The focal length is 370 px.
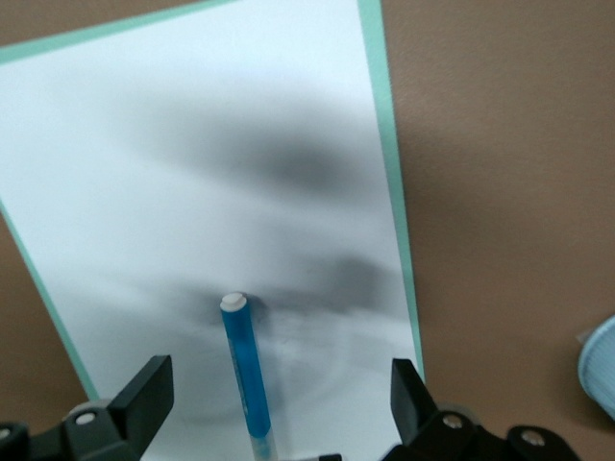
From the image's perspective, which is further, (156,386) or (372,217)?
(372,217)

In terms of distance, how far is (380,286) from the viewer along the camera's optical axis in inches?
8.53

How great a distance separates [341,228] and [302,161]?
1.66 inches

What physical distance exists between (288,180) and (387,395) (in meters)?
0.153

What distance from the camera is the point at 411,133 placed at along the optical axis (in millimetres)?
191

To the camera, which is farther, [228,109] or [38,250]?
[38,250]

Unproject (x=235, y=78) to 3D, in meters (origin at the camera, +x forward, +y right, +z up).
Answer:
(0.183, -0.037, 0.076)

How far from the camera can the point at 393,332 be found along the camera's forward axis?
0.226 m

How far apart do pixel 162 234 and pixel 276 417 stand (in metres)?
0.142

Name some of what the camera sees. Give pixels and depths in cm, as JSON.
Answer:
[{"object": "blue marker", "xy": [246, 376], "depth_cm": 22.3}]

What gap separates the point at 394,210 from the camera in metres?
0.202

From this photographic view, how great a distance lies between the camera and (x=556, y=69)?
0.593 ft

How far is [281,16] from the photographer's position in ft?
0.572

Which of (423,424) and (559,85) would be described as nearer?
(423,424)

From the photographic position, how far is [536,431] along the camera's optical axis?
9.7 centimetres

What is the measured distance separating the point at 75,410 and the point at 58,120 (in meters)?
0.183

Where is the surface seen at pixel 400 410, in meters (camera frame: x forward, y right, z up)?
(0.132, 0.032, -0.064)

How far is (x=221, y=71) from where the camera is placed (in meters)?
0.182
